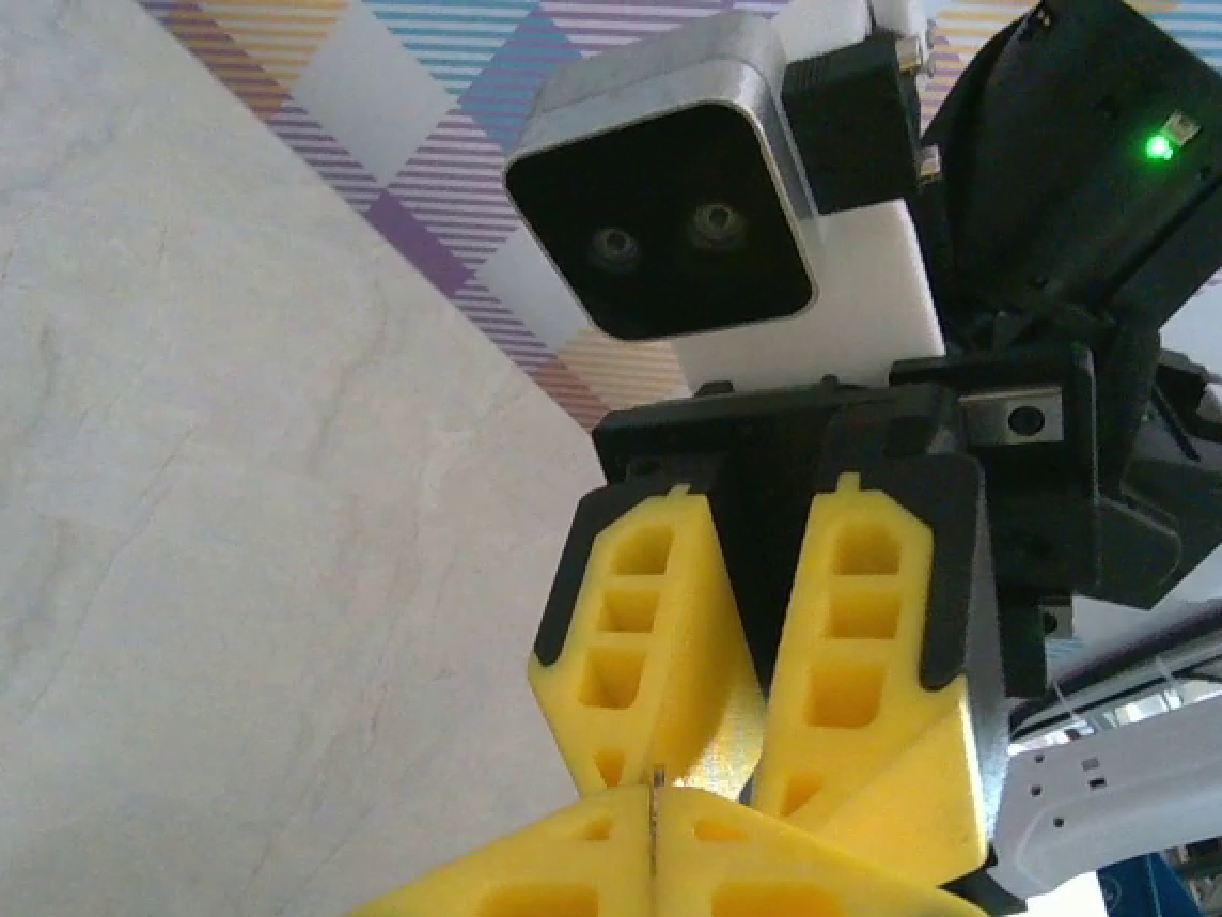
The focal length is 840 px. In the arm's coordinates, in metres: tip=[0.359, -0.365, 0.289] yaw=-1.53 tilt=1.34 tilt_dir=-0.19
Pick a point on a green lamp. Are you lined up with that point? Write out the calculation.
Green lamp: at (1154, 146)
Where the gripper would land if lowered straight down: below the image
Offset right in the image ≈ 0.056 m
Offset up in the image ≈ 0.132 m
Image right, in the arm's axes = (cos(yaw), sin(yaw)) = (cos(-1.53), sin(-1.53)) = (0.041, -0.999)
Image up, in the arm's axes = (-sin(yaw), cos(yaw)) = (0.999, 0.041)
Move = offset right × image right + offset up × image up = 0.056 × (0.041, -0.999) + 0.132 × (0.999, 0.041) = (0.134, -0.051) m
Goal = tip + move = (0.359, -0.365) + (0.134, -0.051) = (0.493, -0.416) m
Length of the move = √(0.134² + (-0.051)²) = 0.143 m
Lined up (within 0.02 m)? 0.143 ≥ 0.02, so no
